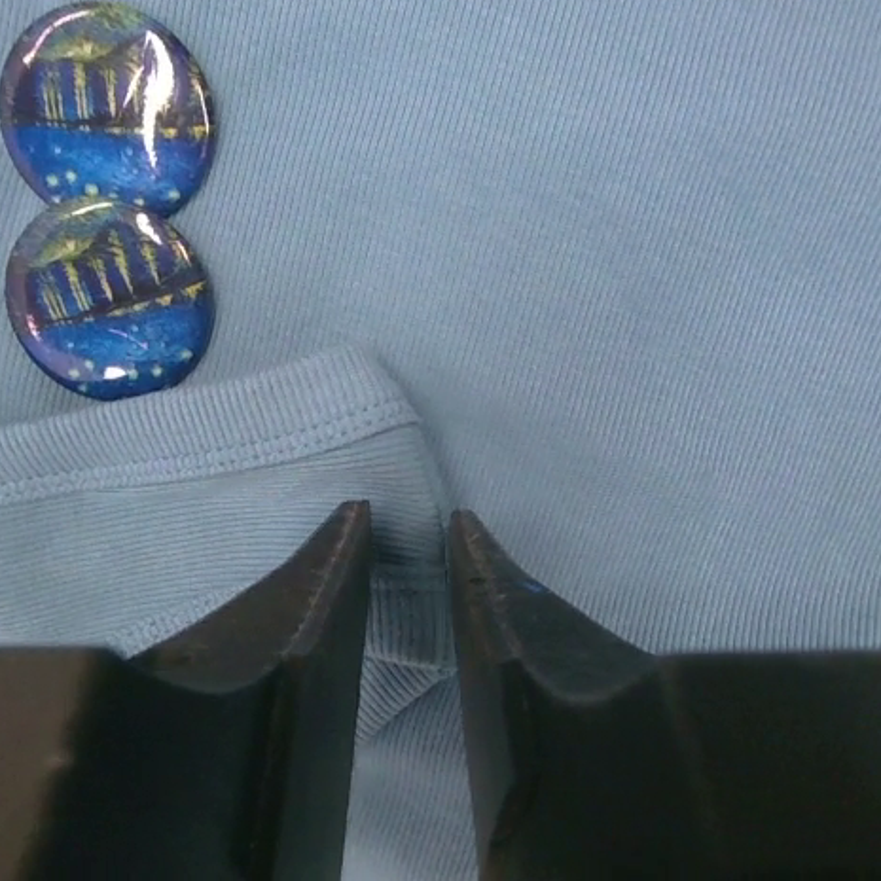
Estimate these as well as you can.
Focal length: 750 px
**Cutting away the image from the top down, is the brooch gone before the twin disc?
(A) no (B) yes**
A

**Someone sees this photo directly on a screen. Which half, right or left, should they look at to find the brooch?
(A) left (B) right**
A

